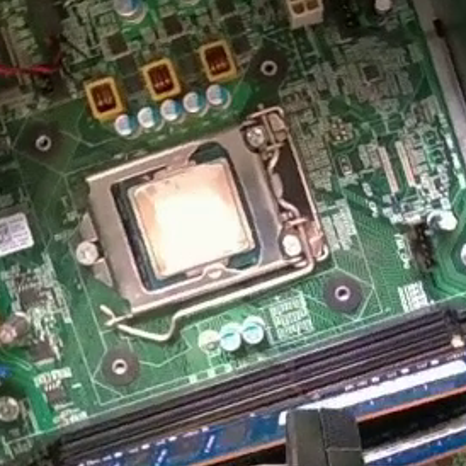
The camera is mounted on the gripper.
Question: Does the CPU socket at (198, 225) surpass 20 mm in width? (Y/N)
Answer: Y

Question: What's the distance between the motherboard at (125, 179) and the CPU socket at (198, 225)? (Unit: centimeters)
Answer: They're about 2.7 cm apart.

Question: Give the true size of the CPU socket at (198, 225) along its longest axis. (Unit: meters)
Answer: Around 0.073 m, longest side.

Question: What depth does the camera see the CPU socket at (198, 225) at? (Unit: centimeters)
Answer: Depth: 20.8 cm.

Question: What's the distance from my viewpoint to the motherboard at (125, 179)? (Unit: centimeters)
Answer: About 20.8 cm from the camera.

